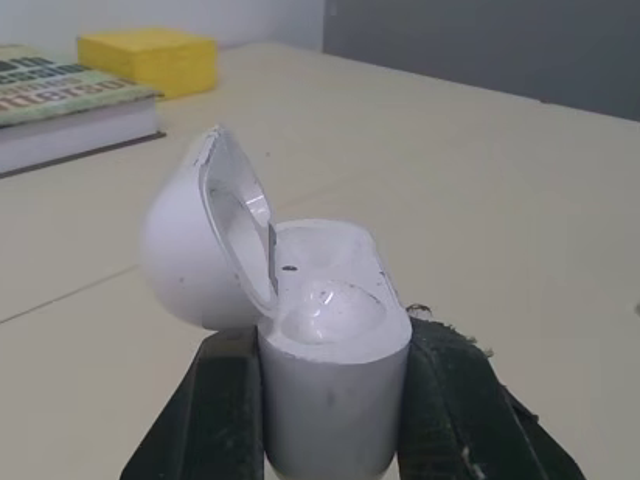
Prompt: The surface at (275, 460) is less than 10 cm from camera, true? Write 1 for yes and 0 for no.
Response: 1

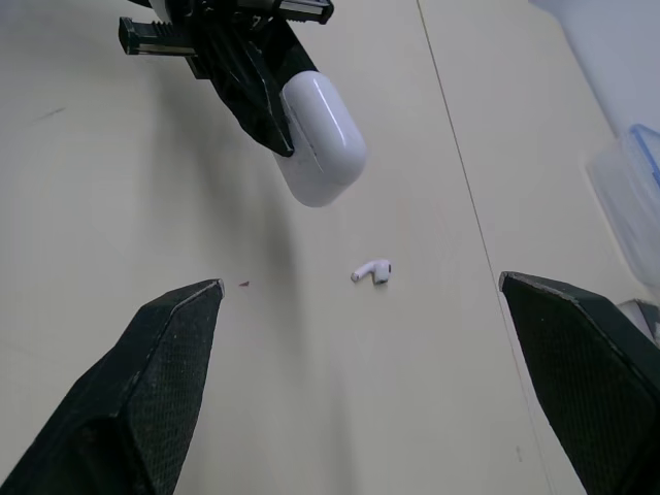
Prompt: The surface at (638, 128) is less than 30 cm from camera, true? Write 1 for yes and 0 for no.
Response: 0

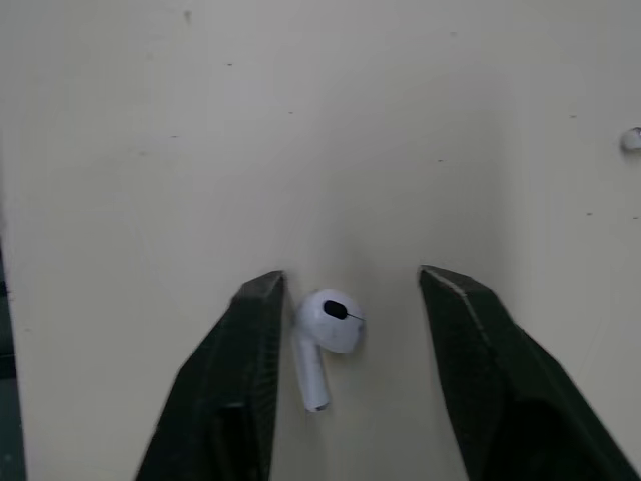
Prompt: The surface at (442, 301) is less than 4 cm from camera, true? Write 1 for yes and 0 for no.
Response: 0

